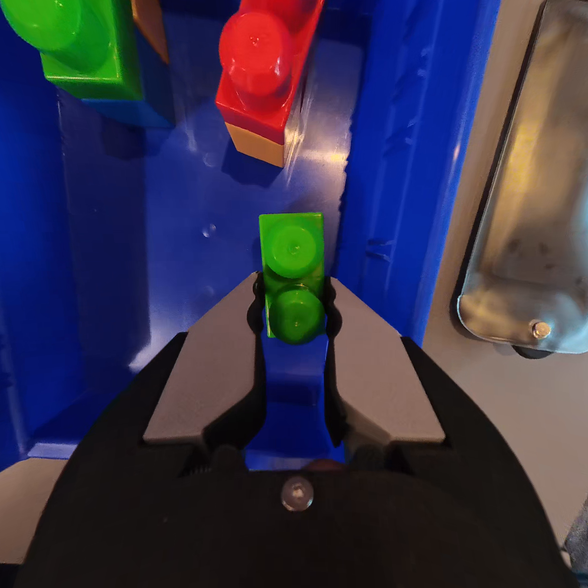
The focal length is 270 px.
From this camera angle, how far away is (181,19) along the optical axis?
164mm

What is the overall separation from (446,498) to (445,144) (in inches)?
3.92

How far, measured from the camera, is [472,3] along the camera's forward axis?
86mm

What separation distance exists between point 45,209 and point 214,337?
158 millimetres

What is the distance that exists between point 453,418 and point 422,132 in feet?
0.327

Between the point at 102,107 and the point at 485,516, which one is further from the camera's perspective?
the point at 102,107

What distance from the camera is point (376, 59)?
0.154 meters

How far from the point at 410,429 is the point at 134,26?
0.196 meters

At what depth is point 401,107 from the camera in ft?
0.404

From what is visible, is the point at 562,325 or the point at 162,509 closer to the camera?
the point at 162,509

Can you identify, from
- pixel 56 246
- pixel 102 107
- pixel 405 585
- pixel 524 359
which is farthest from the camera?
pixel 524 359

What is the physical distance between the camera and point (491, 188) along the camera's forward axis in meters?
0.183

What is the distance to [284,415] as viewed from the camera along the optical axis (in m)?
0.204

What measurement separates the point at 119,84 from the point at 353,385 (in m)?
0.155

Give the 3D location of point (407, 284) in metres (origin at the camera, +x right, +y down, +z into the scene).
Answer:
(0.044, -0.003, 0.106)

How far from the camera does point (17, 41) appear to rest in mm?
147

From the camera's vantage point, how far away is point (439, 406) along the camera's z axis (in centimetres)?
6.8

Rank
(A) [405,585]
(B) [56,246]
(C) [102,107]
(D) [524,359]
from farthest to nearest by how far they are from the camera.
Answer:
(D) [524,359] → (B) [56,246] → (C) [102,107] → (A) [405,585]

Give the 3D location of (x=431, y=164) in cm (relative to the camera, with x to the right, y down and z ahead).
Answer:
(4.9, -4.5, 9.8)

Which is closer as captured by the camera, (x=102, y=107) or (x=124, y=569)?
(x=124, y=569)

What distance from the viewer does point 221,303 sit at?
113 mm

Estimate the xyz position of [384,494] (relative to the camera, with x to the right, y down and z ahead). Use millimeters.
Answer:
(16, 37, 48)

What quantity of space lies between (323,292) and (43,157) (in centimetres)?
18.1
